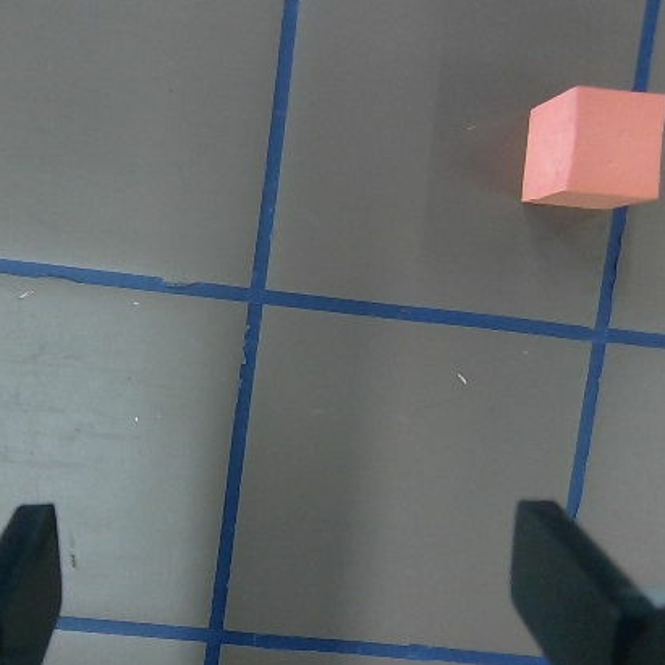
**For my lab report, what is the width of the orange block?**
roughly 3.1 inches

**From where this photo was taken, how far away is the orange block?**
roughly 17.6 inches

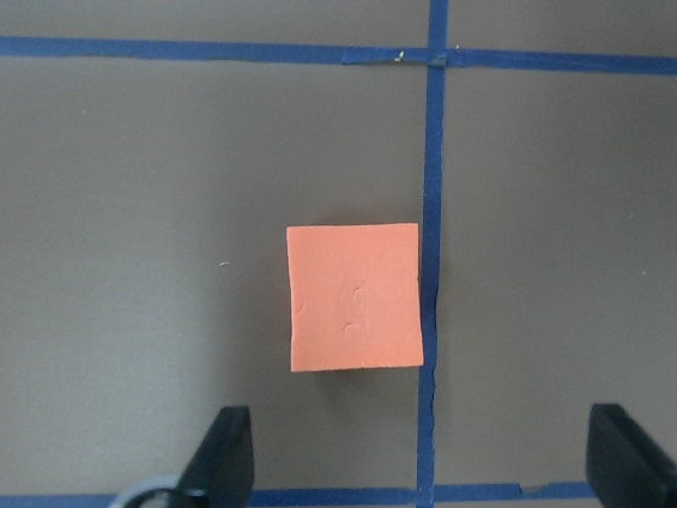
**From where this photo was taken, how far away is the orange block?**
roughly 9.5 inches

